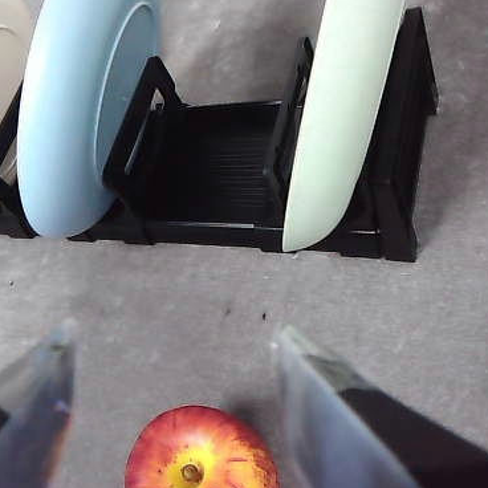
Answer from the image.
Distance from the claw tips to the apple is estimated at 0.164 m.
Ignoring sideways offset, the blue plate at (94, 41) is ahead of the fingertips along the gripper's pointing direction by 0.210 m.
Aiming the tool tip at the blue plate without moving forward requires 0.042 m left and 0.049 m up.
